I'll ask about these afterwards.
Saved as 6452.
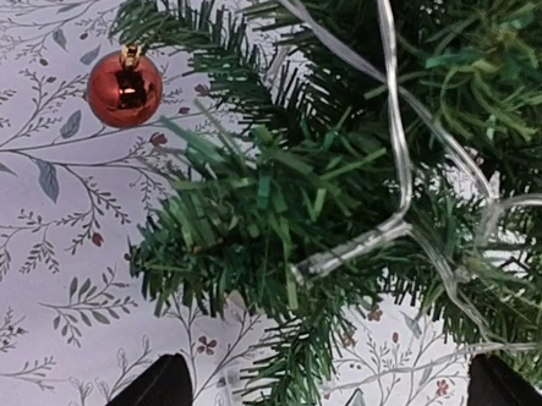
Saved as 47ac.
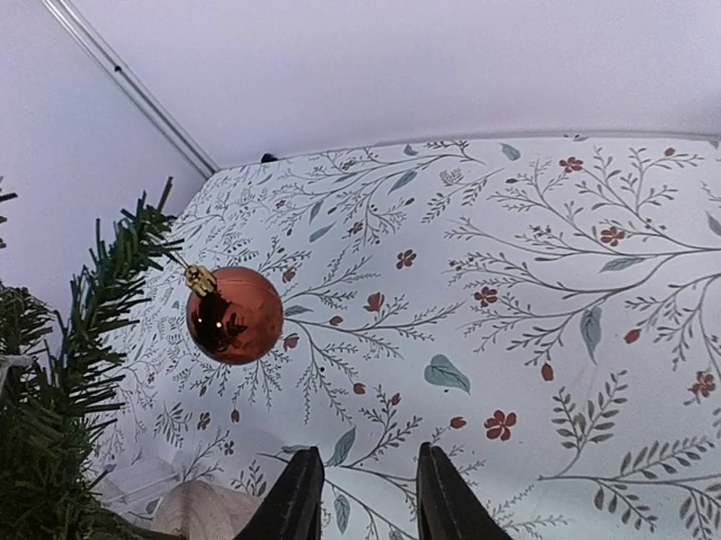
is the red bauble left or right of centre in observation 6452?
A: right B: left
B
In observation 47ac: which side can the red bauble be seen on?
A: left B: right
A
